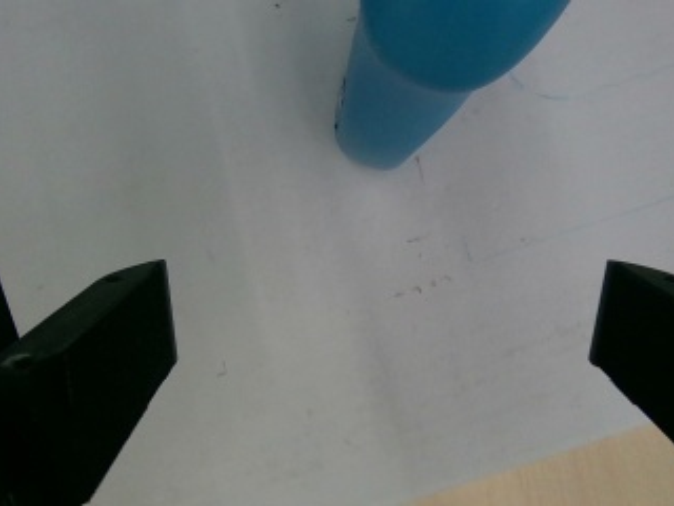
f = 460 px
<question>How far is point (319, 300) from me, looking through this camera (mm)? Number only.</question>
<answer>255</answer>
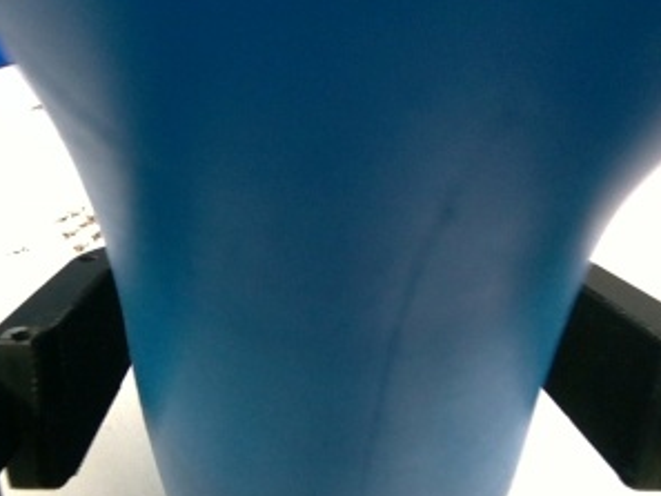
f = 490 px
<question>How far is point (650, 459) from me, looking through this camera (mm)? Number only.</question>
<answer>72</answer>
